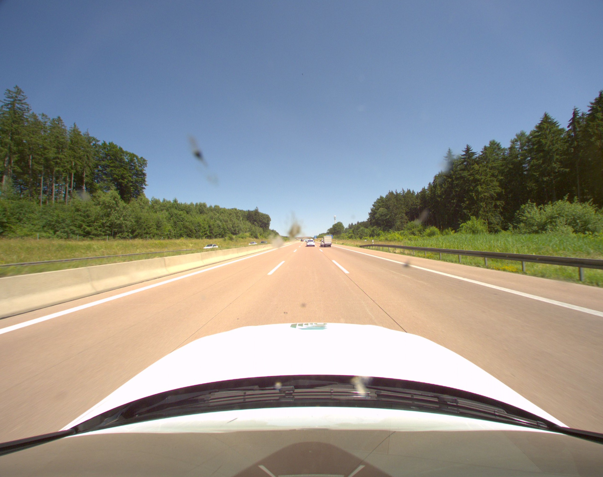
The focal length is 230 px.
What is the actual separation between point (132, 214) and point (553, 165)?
89642mm

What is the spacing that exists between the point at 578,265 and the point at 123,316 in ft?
43.2

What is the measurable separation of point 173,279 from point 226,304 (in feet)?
16.1

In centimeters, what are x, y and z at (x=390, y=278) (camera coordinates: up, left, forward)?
(-151, -313, 832)

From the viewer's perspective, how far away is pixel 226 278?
8.84 meters

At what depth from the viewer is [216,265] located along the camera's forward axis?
45.2 ft

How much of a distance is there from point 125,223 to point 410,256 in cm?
5346

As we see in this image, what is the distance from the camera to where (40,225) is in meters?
33.6

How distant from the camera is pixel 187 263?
475 inches

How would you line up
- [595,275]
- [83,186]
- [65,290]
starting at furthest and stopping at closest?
[83,186] > [595,275] > [65,290]

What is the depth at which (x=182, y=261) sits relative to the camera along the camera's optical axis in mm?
11744

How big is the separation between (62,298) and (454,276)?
12.2m

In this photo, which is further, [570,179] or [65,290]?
[570,179]

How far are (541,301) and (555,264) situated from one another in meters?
7.30

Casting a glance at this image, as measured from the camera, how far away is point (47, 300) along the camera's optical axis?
5515 millimetres

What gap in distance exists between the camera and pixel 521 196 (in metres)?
55.6

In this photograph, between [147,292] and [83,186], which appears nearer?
[147,292]

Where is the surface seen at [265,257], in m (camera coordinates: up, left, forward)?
(-1.68, 3.34, 18.65)

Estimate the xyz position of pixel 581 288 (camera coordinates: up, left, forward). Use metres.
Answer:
(-1.41, -7.62, 6.24)

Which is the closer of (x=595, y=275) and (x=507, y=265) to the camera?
(x=595, y=275)

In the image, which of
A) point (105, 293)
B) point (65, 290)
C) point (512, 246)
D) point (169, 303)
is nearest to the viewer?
point (169, 303)

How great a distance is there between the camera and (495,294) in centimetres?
578

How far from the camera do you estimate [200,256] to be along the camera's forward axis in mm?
13728
